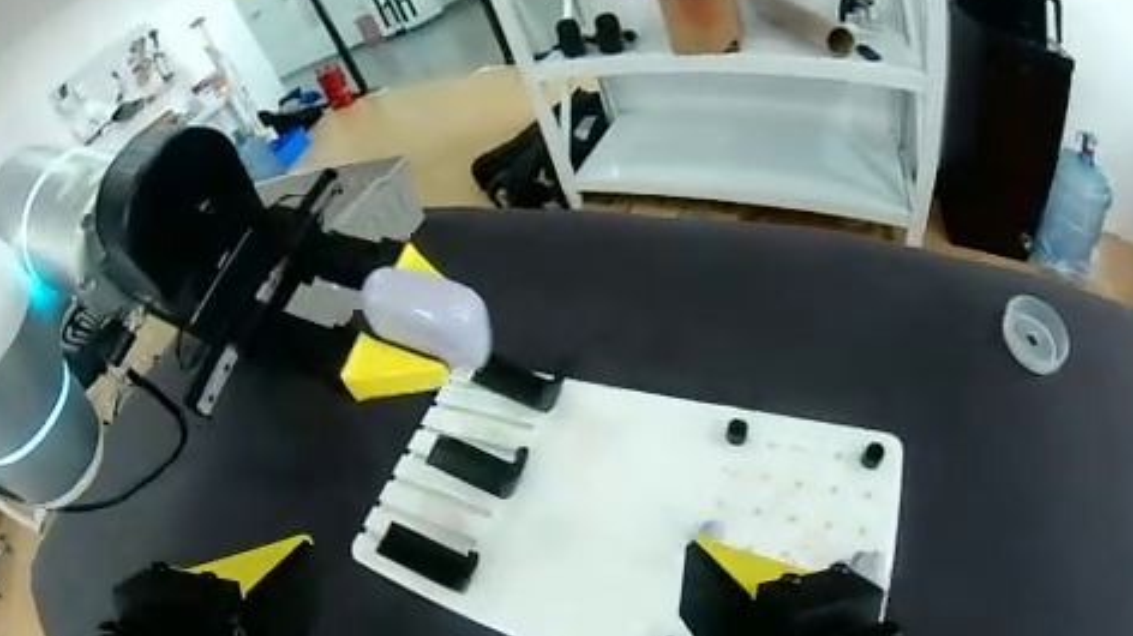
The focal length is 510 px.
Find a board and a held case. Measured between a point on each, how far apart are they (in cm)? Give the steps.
Board: at (606, 507), depth ≈ 26.4 cm
Held case: at (428, 315), depth ≈ 18.1 cm
Offset in the image plane ≈ 12.3 cm
Depth offset = 26.4 - 18.1 = 8.3 cm
Distance = √(offset in the image plane² + depth offset²) = √(12.3² + 8.3²) = 14.8 cm
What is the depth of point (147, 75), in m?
2.775
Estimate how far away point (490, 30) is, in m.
3.035
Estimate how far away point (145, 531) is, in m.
0.377
